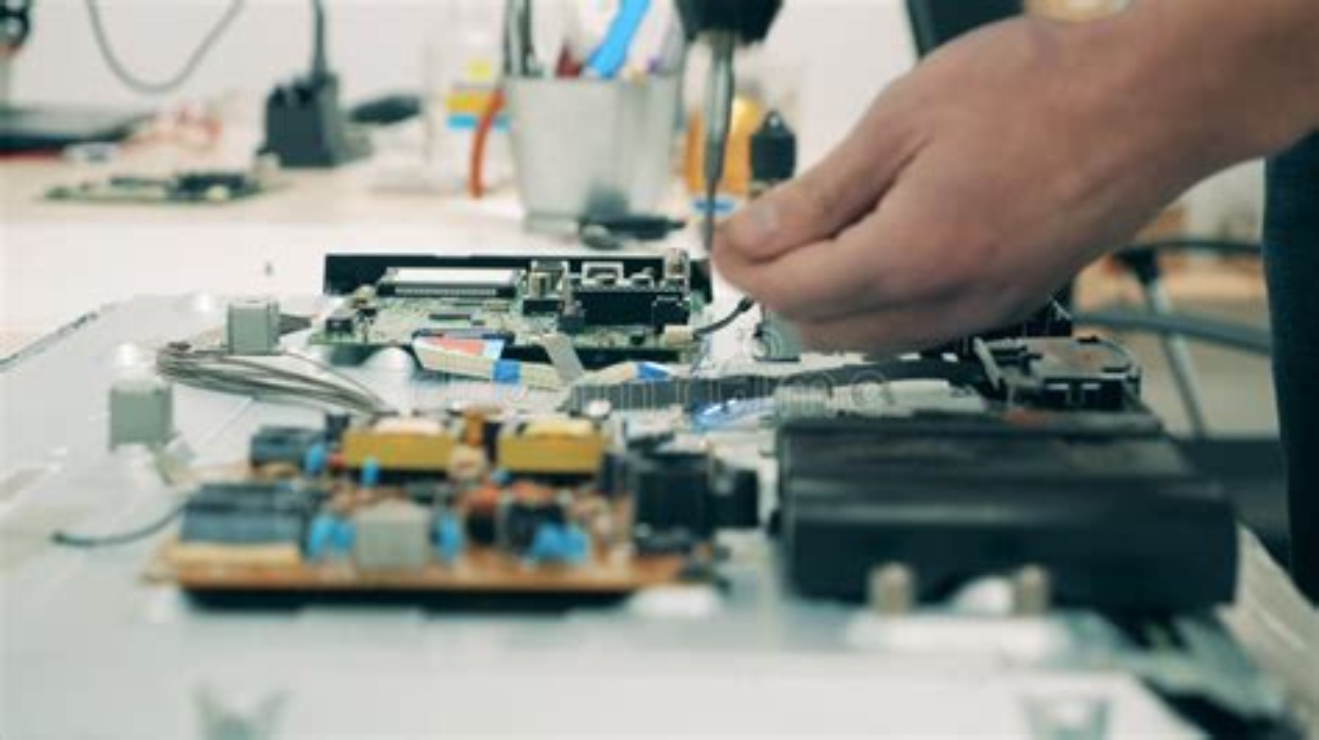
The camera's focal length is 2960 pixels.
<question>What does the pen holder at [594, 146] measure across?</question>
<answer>That'd be about 0.3 ft.</answer>
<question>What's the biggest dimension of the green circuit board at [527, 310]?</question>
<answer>Probably 0.4 ft.</answer>
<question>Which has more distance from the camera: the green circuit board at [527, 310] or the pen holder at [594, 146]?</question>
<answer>The pen holder is deeper.</answer>
